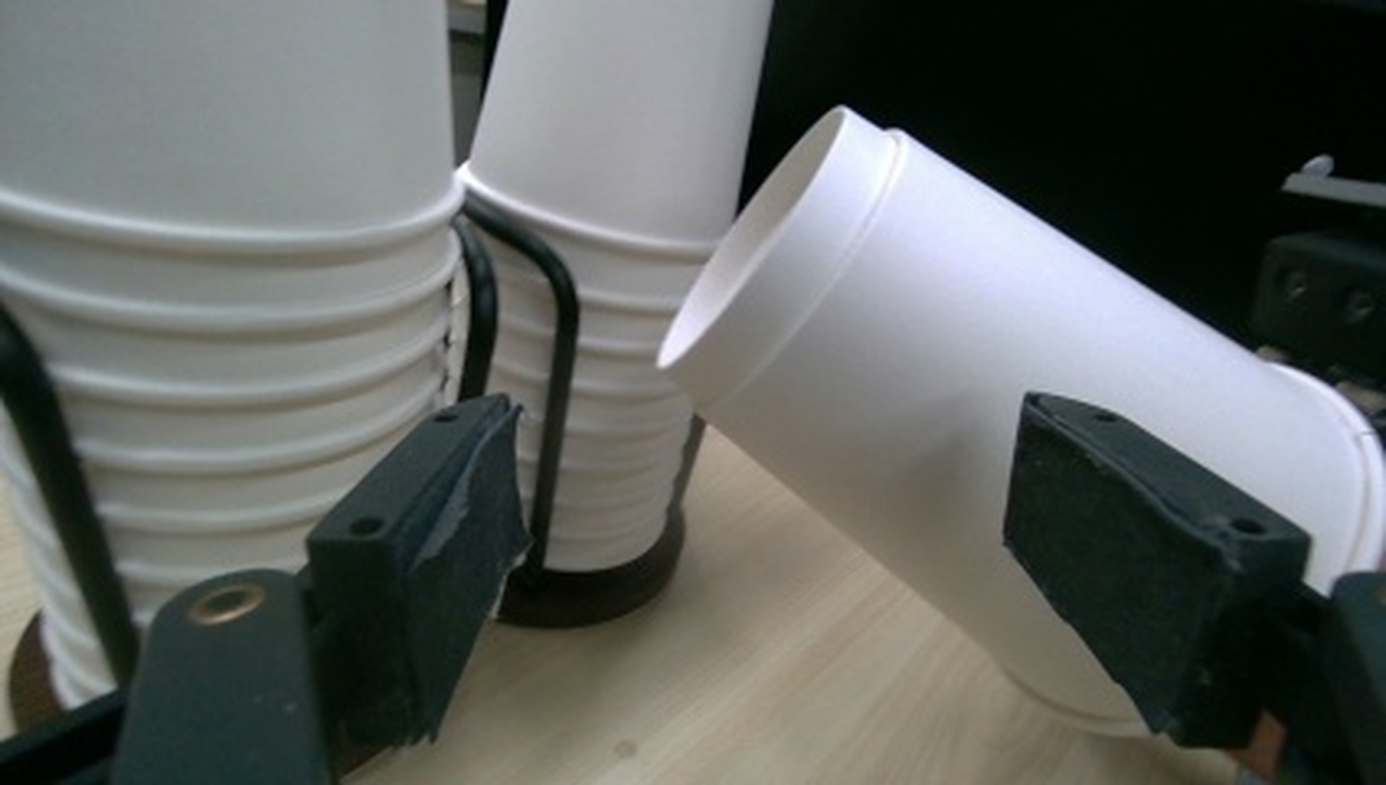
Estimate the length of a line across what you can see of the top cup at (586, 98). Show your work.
True size ≈ 7.1 cm
Edge pixels: (492, 81), (746, 127)
Apparent size = √((746 - 492)² + (127 - 81)²) = 258 px
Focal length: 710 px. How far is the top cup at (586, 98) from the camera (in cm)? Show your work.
Distance = focal length · true size / apparent size = 710 · 7.1 / 258 = 19.5 cm
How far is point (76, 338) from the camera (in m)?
0.11
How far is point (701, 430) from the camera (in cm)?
27.0
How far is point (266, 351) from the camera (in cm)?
12.5
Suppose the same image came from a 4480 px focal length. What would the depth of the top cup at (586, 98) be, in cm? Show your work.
Distance = focal length · true size / apparent size = 4480 · 7.1 / 258 = 123.3 cm
